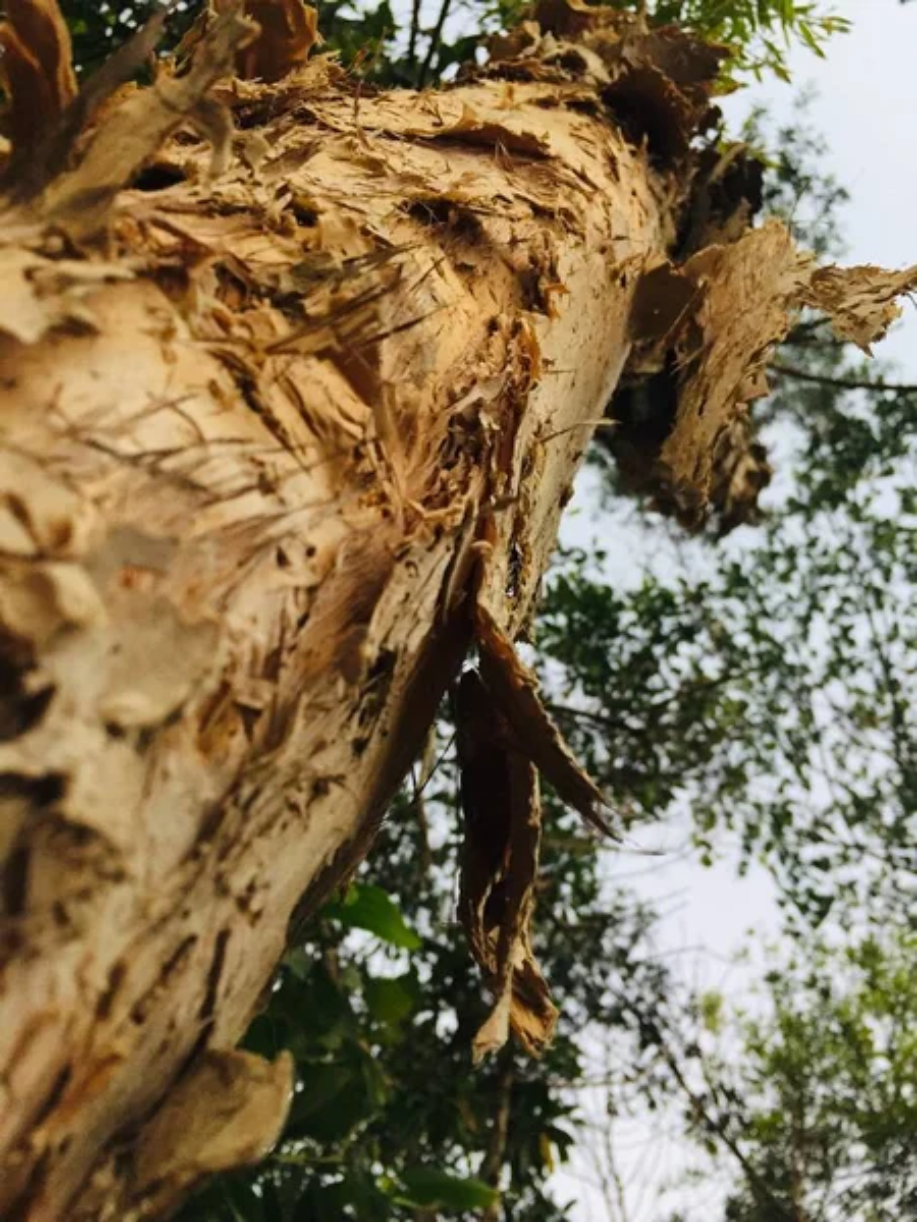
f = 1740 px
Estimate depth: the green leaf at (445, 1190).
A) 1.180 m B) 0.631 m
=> A
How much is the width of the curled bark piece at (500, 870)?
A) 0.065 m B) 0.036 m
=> B
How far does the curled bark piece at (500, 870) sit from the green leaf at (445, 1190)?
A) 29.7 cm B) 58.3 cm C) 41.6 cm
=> C
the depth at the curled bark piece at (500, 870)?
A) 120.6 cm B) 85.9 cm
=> B
